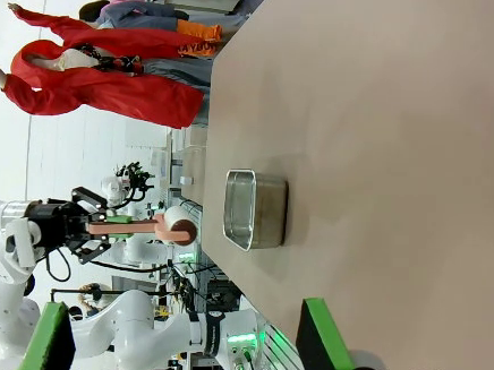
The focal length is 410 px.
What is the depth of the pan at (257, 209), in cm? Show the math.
Physical size: about 11.6 cm
Edges: (252, 248), (258, 172)
Size in pixels = sqrt((258 - 252)^2 + (248 - 172)^2) = 76 px
Distance from the camera = focal length * physical size / size in pixels = 410 * 11.6 / 76 = 62.6 cm
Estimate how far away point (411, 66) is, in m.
0.327
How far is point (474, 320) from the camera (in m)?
0.240
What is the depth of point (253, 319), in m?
1.108
